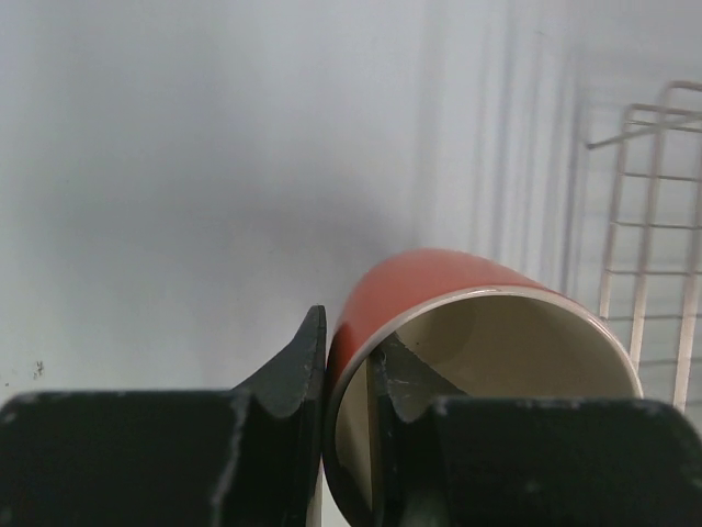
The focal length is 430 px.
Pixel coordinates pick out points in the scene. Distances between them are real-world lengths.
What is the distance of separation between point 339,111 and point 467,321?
0.12 meters

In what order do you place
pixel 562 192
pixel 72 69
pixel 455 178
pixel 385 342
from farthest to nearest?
pixel 562 192 > pixel 455 178 > pixel 72 69 > pixel 385 342

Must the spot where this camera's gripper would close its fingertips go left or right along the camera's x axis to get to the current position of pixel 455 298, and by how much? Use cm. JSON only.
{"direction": "right", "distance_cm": 2.7}

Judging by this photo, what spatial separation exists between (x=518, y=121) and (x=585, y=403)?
0.837 ft

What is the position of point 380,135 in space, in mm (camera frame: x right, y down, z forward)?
(14, -71, 232)

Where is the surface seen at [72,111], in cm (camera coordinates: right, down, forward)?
(-12.6, -7.0, 19.0)

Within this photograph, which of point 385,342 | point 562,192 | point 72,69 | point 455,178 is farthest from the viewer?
point 562,192

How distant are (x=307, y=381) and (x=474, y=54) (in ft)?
0.75

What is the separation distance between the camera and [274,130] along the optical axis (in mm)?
216

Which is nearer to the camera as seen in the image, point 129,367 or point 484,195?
point 129,367

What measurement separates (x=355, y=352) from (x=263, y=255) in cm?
12.9

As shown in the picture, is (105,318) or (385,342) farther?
(105,318)

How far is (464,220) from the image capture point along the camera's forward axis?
0.25 meters

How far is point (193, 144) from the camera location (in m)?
0.21

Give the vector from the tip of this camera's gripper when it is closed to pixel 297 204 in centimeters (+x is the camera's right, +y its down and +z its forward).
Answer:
(-2.8, -5.0, 7.4)

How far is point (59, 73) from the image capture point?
0.614ft

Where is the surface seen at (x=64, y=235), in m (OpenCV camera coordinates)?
(-0.133, -0.014, 0.194)

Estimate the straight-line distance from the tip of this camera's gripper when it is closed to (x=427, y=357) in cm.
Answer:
7.4

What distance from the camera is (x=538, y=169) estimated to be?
0.26 metres

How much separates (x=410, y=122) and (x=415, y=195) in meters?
0.04

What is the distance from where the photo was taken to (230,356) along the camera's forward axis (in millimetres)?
221

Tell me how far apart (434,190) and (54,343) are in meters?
0.21

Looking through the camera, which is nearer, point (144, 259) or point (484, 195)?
point (144, 259)

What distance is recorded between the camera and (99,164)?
7.68 inches

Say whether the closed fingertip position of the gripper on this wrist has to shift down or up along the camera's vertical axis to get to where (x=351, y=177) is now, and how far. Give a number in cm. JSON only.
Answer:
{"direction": "up", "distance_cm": 6.6}

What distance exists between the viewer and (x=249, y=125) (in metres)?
0.21

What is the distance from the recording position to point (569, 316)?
0.395ft
